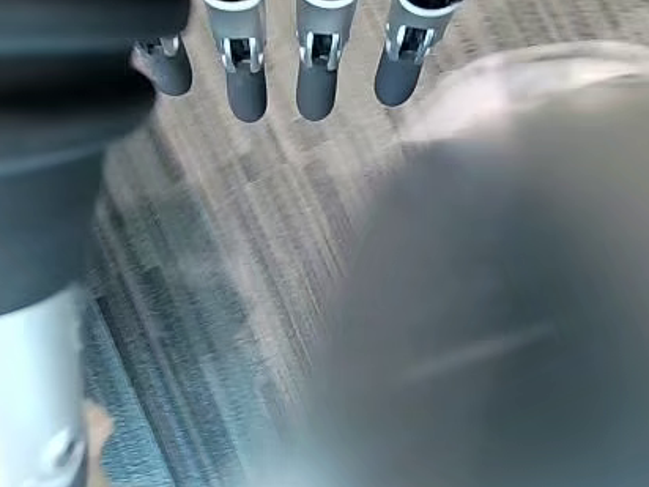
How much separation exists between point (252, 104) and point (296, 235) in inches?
17.68

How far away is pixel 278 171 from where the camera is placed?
0.611 metres

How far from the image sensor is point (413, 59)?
14.9 centimetres

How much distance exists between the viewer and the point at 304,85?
0.547 feet

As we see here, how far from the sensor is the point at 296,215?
0.611 m

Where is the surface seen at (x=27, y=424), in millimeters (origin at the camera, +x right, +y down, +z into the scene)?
(-43, 26, 66)

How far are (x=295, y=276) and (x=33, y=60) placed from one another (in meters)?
0.576

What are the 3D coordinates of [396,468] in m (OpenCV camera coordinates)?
(0.030, 0.095, 0.206)

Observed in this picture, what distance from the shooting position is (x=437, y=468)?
198 millimetres

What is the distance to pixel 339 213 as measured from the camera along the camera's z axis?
0.599 meters

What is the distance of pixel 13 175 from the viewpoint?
0.050 metres

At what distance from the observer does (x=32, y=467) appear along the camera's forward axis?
0.070m

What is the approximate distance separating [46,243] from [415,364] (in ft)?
0.699

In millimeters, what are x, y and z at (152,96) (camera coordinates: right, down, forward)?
(-22, -19, 59)

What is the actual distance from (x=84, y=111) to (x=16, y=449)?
0.051 metres

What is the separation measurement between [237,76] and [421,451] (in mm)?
168

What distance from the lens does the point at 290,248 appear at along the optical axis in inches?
24.30

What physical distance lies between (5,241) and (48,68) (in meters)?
0.021
